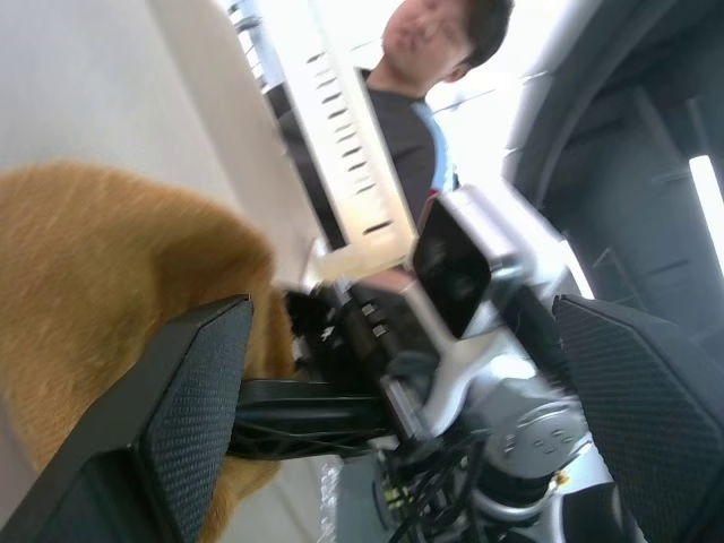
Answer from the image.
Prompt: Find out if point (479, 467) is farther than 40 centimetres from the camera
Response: No

